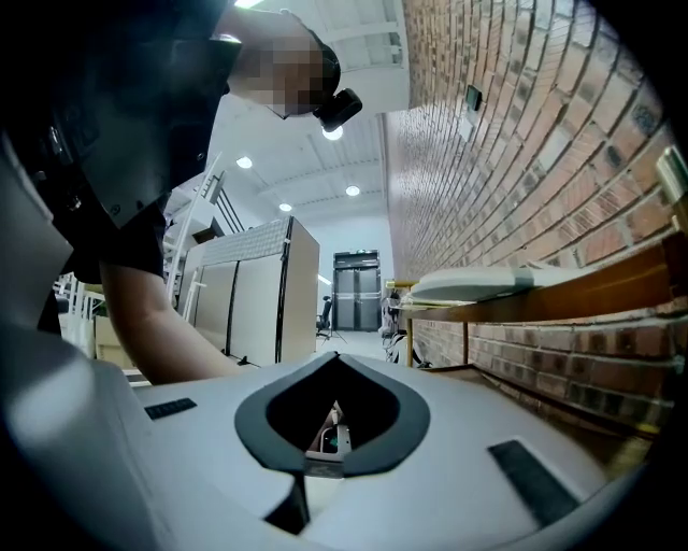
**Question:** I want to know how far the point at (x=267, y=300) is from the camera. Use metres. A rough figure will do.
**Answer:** 1.67

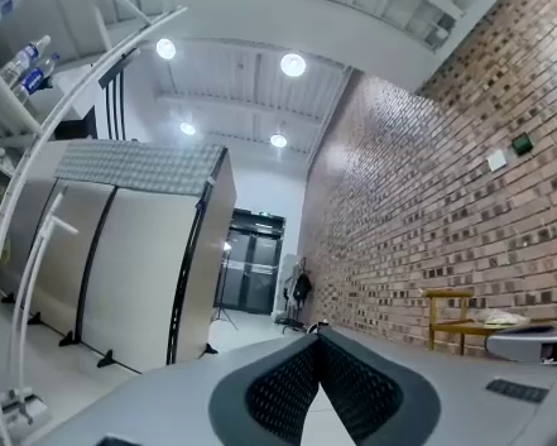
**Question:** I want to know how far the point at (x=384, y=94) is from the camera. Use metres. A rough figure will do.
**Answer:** 1.87

